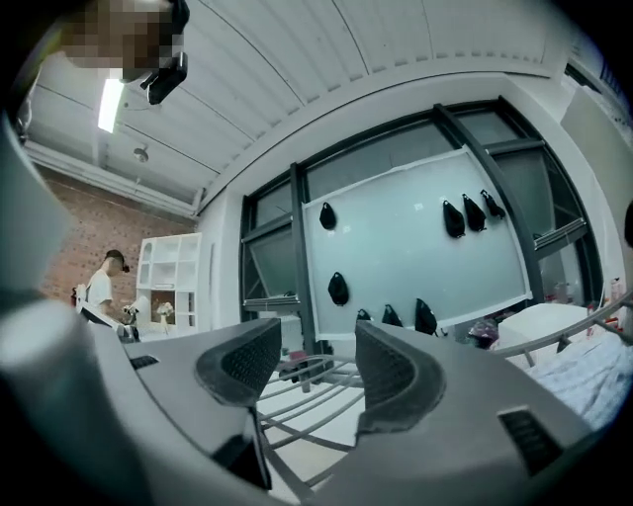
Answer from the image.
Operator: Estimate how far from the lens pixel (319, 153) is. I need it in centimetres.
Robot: 150.3 centimetres
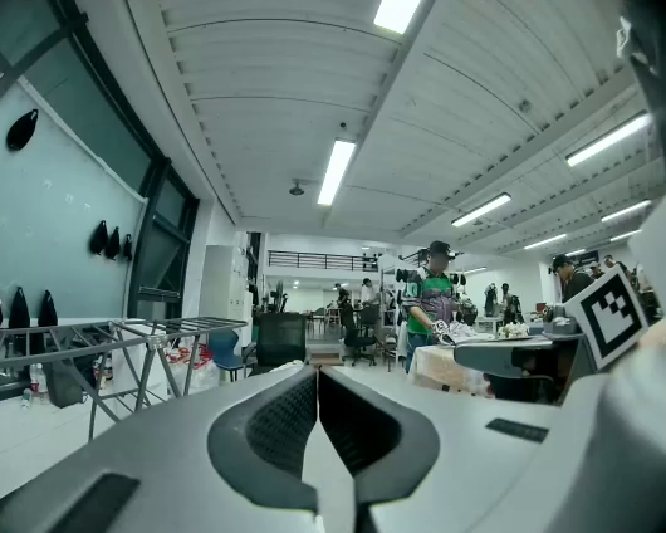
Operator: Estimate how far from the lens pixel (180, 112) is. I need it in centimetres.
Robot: 113.8 centimetres
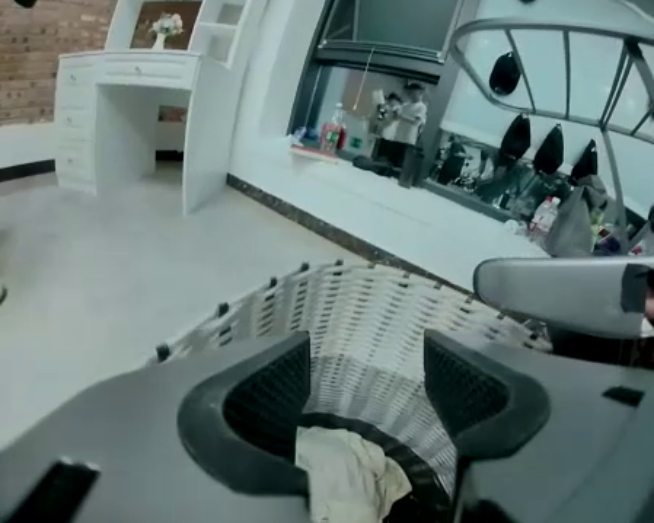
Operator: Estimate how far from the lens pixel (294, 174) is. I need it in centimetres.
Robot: 112.0 centimetres
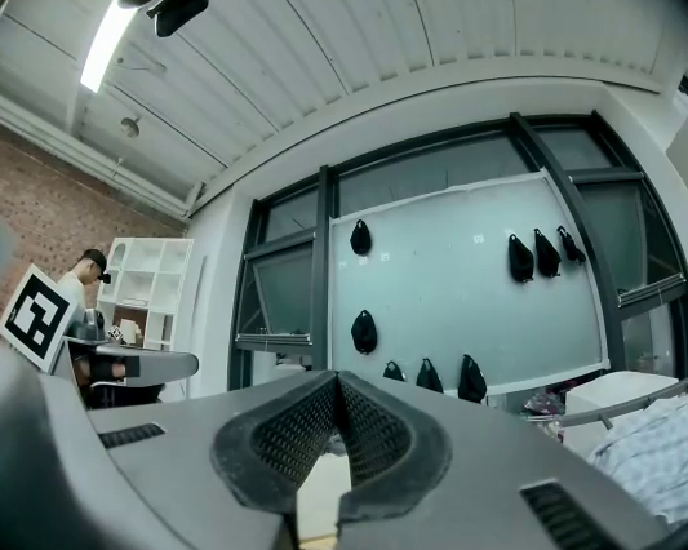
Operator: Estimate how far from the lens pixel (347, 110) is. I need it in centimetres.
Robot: 124.8 centimetres
